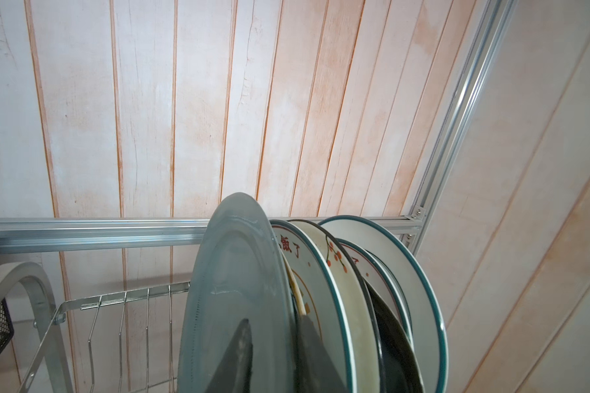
Query: Find the depth of the plate at (373, 232). In inches, please.
Result: 8.4 inches
Query: What side-to-side motion aligns the claw with the plate at (373, 232) (inches)?
Result: 3.7 inches right
